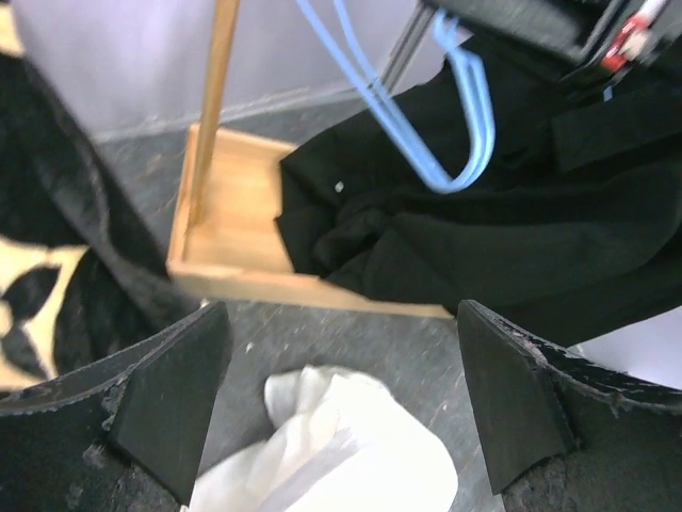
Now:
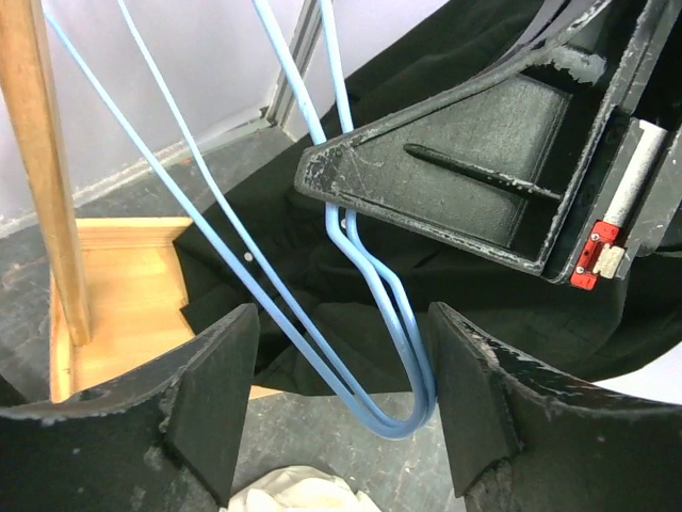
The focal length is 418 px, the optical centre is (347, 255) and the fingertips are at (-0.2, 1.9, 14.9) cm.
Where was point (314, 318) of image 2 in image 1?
[389, 227]
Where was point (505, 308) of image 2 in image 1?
[565, 222]
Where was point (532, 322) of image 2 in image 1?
[588, 231]
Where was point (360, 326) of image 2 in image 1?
[430, 234]
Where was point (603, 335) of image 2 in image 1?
[656, 242]
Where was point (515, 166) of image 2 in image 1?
out of view
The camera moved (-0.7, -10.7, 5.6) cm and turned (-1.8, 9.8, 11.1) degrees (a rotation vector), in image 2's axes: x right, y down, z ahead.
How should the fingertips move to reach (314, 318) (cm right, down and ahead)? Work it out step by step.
Same point in image 1: (389, 227)
Lens distortion: small
Without the rotation = (389, 227) rotated by (1.8, -9.8, -11.1) degrees = (310, 213)
Shift in y = 213 - 318 = -105 px
Pixels from centre = 213 - 255 = -42 px
Depth = (focal length · move down - pixels from centre · move ahead) / shift = (418 · (-10.7) - (-42) · 5.6) / (-105) = (-4472.6 - (-235.2)) / (-105) = -4237.4 / (-105) = 40.4 cm
Right of the camera = (x - centre x) · depth / focal length = (314 - 347) · 40.4 / 418 = -3.2 cm
Down from the camera = (y - centre y) · depth / focal length = (318 - 255) · 40.4 / 418 = 6.1 cm
From the fingertips = (right, down, depth) - fingertips = (-3.2, 6.1, 40.4) - (-0.2, 1.9, 14.9) = (-3.0, 4.2, 25.5) cm
Between the fingers? no
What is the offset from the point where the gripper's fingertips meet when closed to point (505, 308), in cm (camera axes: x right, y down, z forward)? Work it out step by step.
Same point in image 1: (565, 222)
Lens distortion: small
Without the rotation = (565, 222) rotated by (1.8, -9.8, -11.1) degrees = (471, 179)
Shift in y = 179 - 308 = -129 px
Pixels from centre = 179 - 255 = -76 px
Depth = (focal length · move down - pixels from centre · move ahead) / shift = (418 · (-10.7) - (-76) · 5.6) / (-129) = (-4472.6 - (-425.6)) / (-129) = -4047 / (-129) = 31.4 cm
Right of the camera = (x - centre x) · depth / focal length = (505 - 347) · 31.4 / 418 = 11.9 cm
Down from the camera = (y - centre y) · depth / focal length = (308 - 255) · 31.4 / 418 = 4.0 cm
From the fingertips = (right, down, depth) - fingertips = (11.9, 4.0, 31.4) - (-0.2, 1.9, 14.9) = (12.1, 2.1, 16.5) cm
Between the fingers? no
